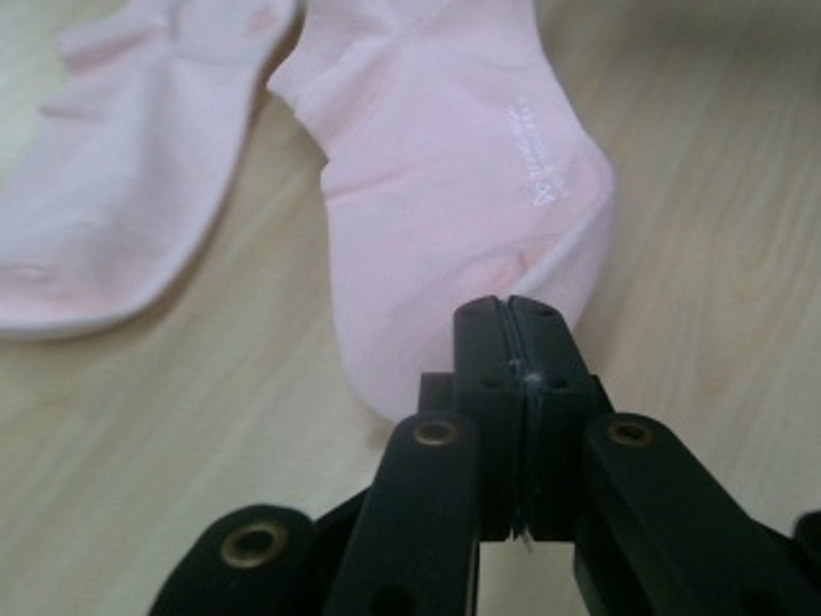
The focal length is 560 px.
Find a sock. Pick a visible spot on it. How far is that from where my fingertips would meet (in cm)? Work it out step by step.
Where the fingertips would meet: pixel (496, 345), depth ≈ 11.4 cm
Sock: pixel (465, 178), depth ≈ 17.4 cm
Forward = object depth − fingertip depth = 17.4 − 11.4 = 6.0 cm
Right of the fingertips ≈ -0.5 cm
Down from the fingertips ≈ -4.8 cm
Total distance = √(forward² + right² + down²) = √(6.0² + (-0.5)² + (-4.8)²) = 7.7 cm
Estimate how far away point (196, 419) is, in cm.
16.2
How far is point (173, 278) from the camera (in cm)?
18.4
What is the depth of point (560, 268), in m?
0.142
